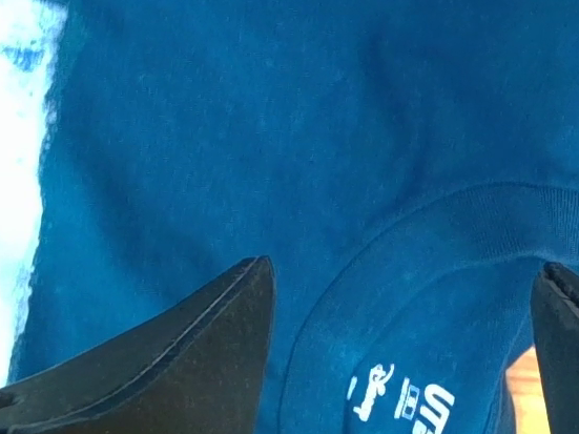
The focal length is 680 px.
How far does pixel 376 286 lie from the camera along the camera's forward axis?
0.703 feet

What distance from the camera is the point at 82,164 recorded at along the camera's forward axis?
0.662 feet

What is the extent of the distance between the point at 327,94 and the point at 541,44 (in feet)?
0.212

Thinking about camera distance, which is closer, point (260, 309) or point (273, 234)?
point (260, 309)

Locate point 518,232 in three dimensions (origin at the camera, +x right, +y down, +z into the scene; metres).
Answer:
(0.072, 0.005, 0.205)

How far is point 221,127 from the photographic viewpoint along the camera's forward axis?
198 millimetres

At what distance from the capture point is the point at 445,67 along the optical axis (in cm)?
19.1

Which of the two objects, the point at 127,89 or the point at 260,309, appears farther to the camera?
the point at 127,89

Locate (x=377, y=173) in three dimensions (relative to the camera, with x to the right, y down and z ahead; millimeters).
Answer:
(27, -13, 202)

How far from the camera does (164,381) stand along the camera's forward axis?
0.090 m

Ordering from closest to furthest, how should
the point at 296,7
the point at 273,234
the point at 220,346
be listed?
1. the point at 220,346
2. the point at 296,7
3. the point at 273,234

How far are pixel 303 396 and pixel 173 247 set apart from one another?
6.6cm

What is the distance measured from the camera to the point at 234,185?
203mm

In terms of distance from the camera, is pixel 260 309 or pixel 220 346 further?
pixel 260 309

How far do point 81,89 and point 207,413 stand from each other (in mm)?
117

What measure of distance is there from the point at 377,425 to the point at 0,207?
0.135 meters

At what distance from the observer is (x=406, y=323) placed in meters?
0.218

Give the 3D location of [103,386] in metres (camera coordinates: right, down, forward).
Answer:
(-0.022, 0.020, 0.086)

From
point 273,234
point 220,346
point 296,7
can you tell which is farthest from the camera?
point 273,234

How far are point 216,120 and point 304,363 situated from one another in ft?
0.272

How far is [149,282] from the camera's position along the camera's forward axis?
21.4cm

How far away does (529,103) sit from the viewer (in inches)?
7.63

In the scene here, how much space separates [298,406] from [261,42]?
11.8 cm
